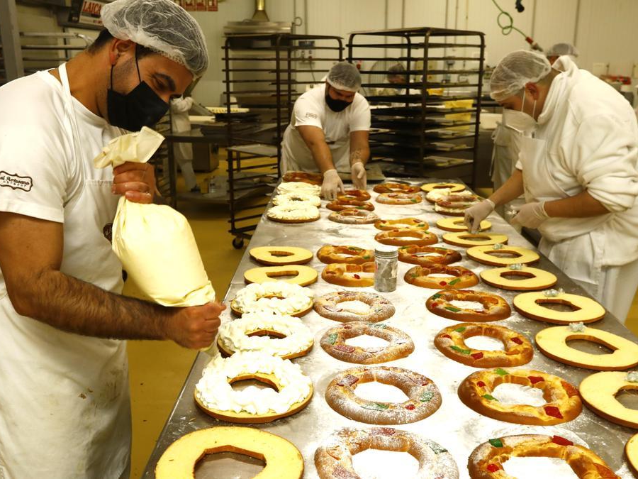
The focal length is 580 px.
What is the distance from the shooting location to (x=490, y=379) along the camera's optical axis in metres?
1.55

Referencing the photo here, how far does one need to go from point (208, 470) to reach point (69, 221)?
0.73m

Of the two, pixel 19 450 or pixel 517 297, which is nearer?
pixel 19 450

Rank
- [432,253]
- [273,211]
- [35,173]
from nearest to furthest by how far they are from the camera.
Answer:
[35,173] < [432,253] < [273,211]

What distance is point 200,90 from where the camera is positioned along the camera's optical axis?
37.7 feet

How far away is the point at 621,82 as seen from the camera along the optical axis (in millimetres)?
9497

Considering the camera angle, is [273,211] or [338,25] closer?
[273,211]

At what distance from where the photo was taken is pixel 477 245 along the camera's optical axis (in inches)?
108

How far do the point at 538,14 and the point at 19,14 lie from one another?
8.39m

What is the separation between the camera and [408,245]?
2.77 m

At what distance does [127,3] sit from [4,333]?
35.8 inches

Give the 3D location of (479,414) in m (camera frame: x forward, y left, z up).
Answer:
(1.44, -0.41, -0.44)

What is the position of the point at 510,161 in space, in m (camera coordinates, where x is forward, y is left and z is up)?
(5.94, -2.00, 0.82)

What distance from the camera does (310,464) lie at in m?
1.27

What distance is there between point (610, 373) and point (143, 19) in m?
1.57

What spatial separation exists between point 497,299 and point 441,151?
3165 mm

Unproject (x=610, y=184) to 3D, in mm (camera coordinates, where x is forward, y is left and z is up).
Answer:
(2355, -1223, 232)

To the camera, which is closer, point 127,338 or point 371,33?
point 127,338

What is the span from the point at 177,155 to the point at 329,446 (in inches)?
258

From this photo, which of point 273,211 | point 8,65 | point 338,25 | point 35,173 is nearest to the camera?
point 35,173

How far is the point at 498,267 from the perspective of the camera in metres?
2.49

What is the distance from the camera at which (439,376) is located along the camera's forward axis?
1625mm

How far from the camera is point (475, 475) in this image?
3.95ft
